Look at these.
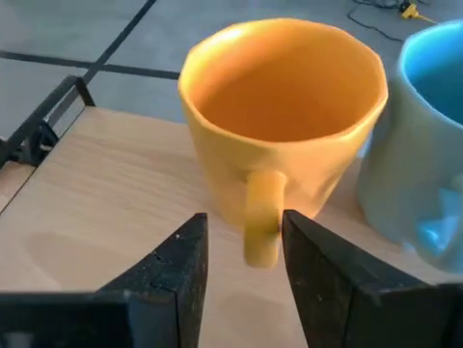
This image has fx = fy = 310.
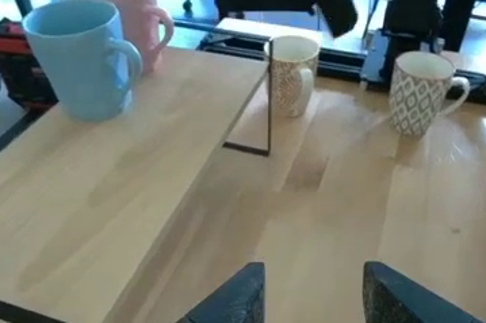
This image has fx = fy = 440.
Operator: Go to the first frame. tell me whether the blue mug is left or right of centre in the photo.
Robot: right
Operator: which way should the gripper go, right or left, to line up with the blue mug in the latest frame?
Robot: left
